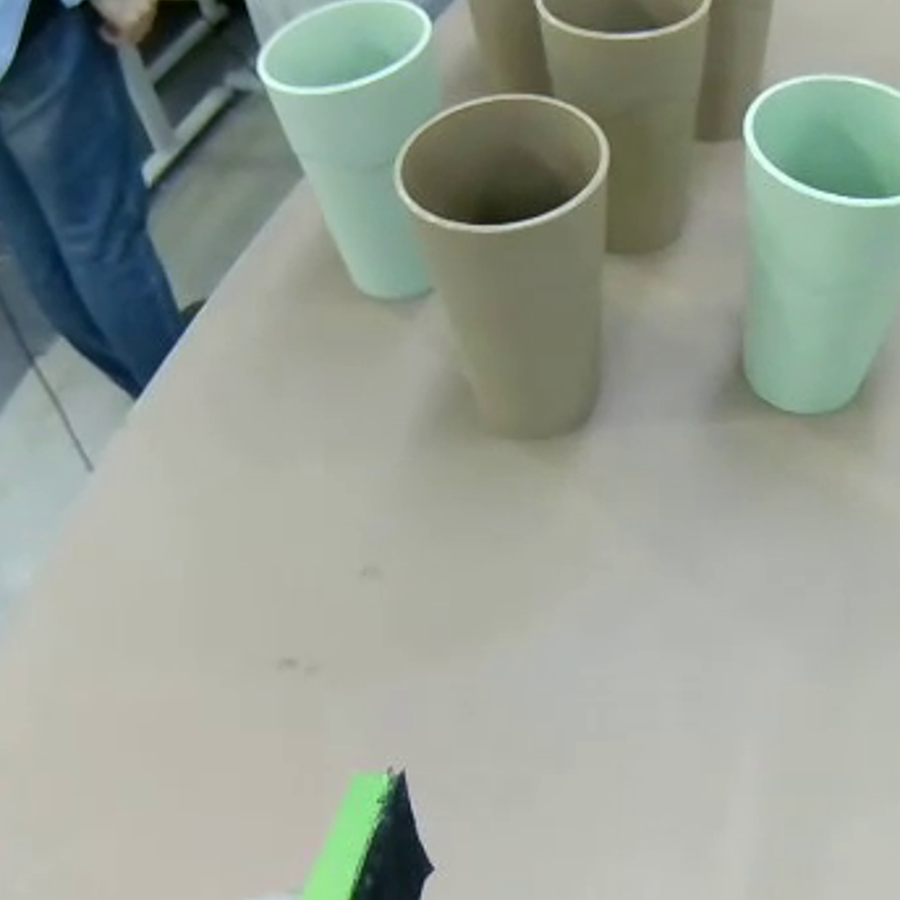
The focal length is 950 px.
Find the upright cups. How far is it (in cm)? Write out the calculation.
Position in the image: (503, 257)
Endpoints: (431, 261), (601, 270)
Apparent size = √((601 - 431)² + (270 - 261)²) = 170 px
True size ≈ 8.0 cm
Depth = focal length × true size / apparent size = 950 × 8.0 / 170 = 44.7 cm
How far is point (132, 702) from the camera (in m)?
0.43
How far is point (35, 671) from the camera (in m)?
0.43
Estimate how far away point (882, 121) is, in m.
0.44
